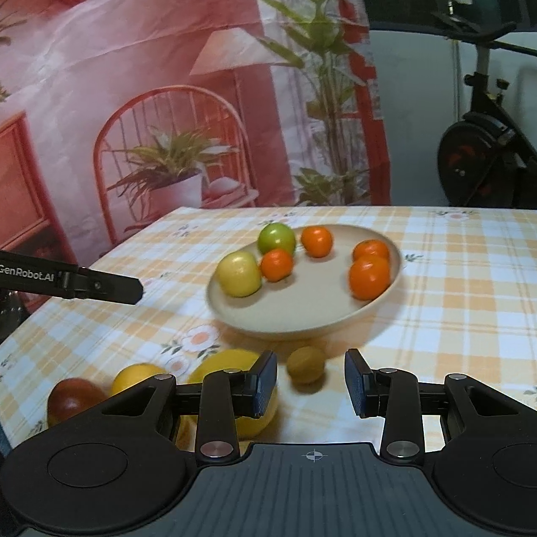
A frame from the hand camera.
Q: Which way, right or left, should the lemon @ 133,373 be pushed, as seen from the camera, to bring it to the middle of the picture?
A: right
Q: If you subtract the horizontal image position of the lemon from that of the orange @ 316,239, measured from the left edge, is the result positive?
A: yes
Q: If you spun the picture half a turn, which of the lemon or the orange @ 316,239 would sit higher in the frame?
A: the lemon
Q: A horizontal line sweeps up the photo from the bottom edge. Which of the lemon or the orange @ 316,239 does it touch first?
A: the lemon
